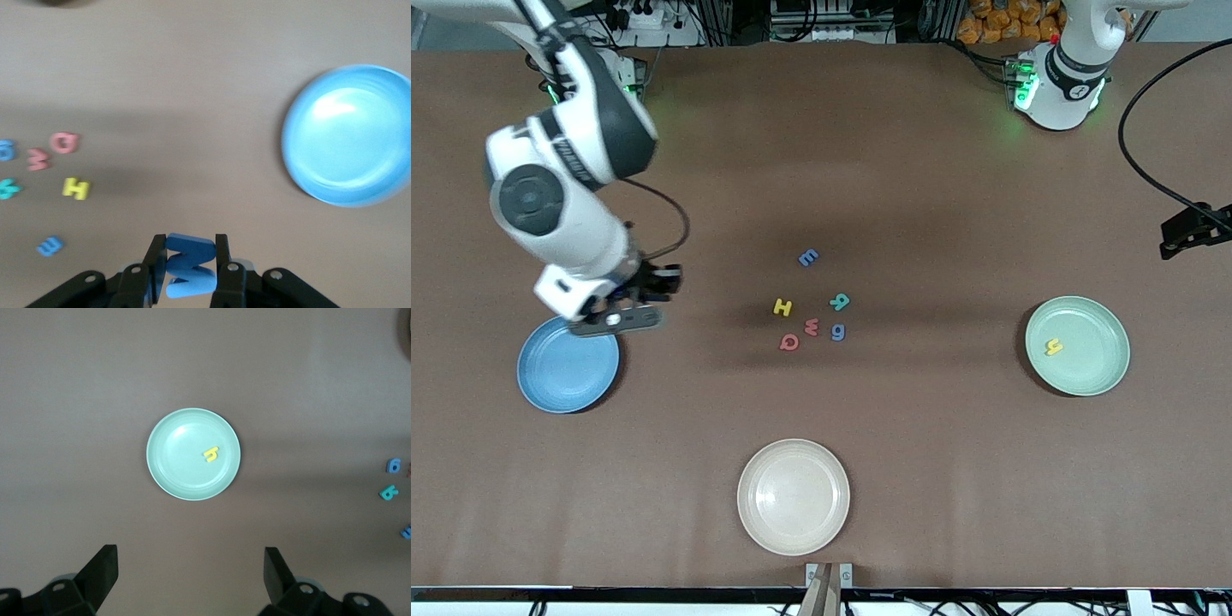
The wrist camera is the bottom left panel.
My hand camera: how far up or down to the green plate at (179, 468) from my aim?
19 mm up

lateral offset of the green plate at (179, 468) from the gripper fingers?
52 mm left

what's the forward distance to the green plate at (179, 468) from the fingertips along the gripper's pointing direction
397 mm

